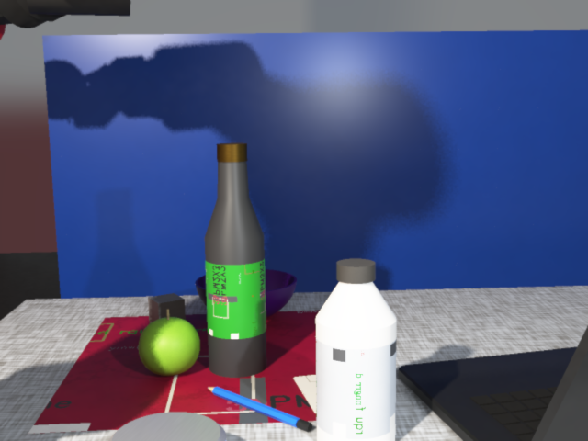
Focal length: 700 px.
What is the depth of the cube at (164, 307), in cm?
86.0
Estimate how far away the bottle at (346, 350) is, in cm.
54.1
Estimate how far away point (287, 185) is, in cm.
118.3
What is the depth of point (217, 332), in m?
0.69
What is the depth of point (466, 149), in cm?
118.6
